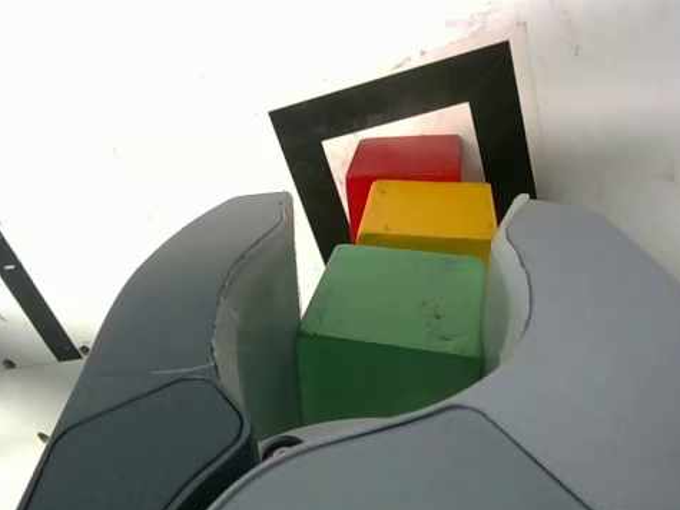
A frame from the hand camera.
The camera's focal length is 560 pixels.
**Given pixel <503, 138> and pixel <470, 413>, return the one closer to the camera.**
Pixel <470, 413>

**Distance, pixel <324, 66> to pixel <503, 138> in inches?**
~3 inches

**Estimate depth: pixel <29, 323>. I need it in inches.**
~13 inches

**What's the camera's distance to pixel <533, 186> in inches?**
~9 inches

